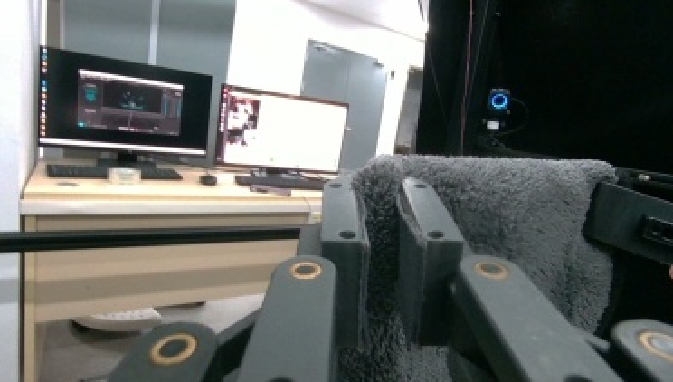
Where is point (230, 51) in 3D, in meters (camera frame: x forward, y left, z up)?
(1.908, 0.517, 0.682)

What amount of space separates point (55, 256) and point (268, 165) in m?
0.916

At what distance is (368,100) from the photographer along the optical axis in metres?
5.439

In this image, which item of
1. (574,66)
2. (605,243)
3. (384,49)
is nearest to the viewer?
(605,243)

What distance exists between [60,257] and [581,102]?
1.725 meters

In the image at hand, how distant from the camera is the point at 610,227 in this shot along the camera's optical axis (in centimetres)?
15.6

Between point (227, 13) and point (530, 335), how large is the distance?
6.835 feet

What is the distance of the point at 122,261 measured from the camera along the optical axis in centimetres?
129.8

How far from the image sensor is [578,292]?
162mm

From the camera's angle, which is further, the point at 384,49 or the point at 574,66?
the point at 384,49

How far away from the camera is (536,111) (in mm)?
1413

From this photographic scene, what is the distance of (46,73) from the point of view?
1.378 m

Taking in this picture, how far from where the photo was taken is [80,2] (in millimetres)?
1562

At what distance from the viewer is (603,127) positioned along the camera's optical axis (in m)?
1.220

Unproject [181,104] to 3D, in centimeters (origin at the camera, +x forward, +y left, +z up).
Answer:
(163.8, 64.9, 36.5)

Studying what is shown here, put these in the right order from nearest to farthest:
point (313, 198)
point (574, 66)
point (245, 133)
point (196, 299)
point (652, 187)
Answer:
point (652, 187)
point (574, 66)
point (196, 299)
point (313, 198)
point (245, 133)

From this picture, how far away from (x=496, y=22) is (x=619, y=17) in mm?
399

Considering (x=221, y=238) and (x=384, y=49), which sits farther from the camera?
(x=384, y=49)

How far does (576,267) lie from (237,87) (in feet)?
5.586

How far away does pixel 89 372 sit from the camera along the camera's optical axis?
57.83 inches

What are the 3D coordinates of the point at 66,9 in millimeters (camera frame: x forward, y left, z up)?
(1544, 1080, 723)

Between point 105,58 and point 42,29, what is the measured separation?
0.903 ft

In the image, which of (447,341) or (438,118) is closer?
(447,341)
